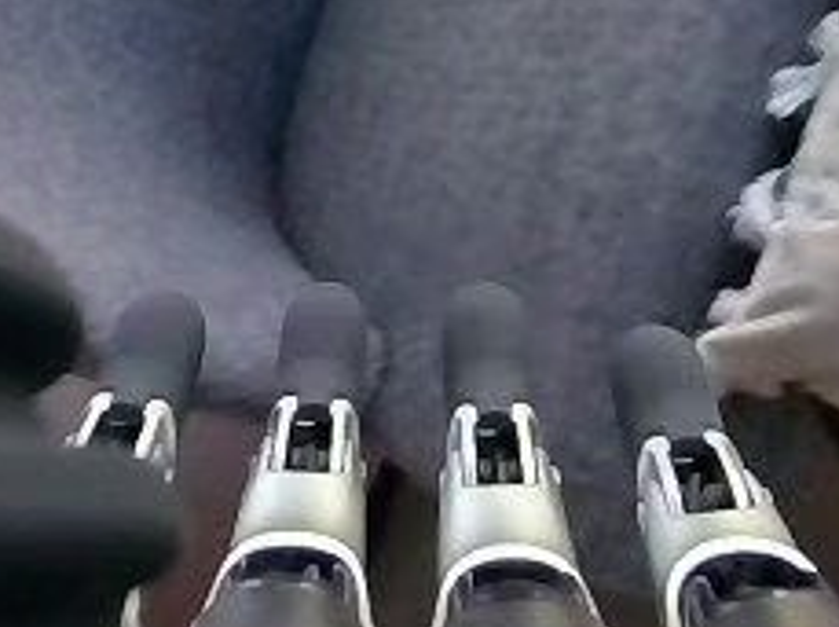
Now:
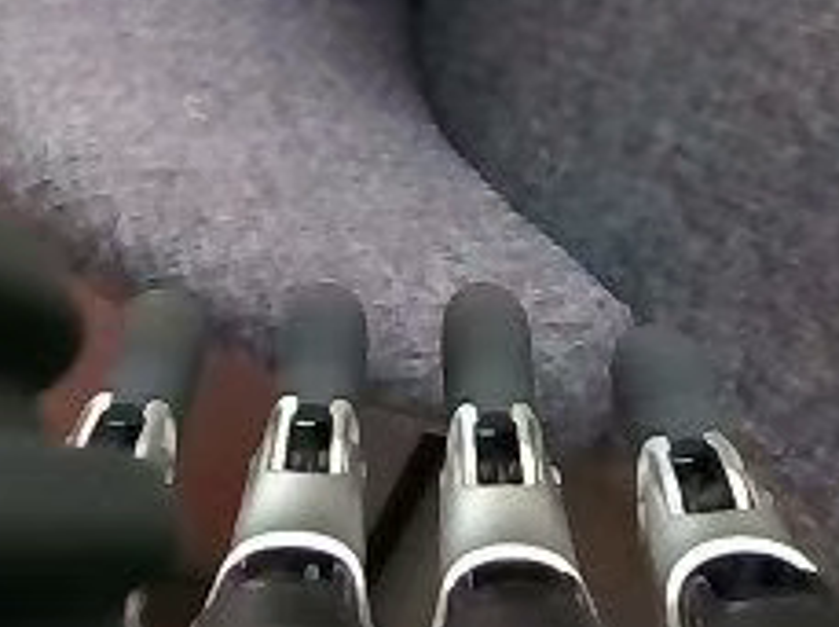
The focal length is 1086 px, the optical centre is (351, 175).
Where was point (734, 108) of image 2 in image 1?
[428, 198]
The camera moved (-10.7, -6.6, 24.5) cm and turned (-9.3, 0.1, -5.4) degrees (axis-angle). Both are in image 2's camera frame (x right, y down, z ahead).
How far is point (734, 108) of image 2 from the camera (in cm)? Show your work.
Match in image 1: (428, 198)
Lens distortion: small
Without the rotation = (428, 198) rotated by (9.3, -0.1, 5.4) degrees = (433, 28)
Disparity in x = 433 - 734 = -301 px
Pixels from centre = 433 - 351 = 82 px
Depth = (focal length × move right - pixels from centre × move ahead) / disparity = (1086 × (-10.7) - 82 × 24.5) / (-301) = (-11620.2 - 2009) / (-301) = -13629.2 / (-301) = 45.3 cm
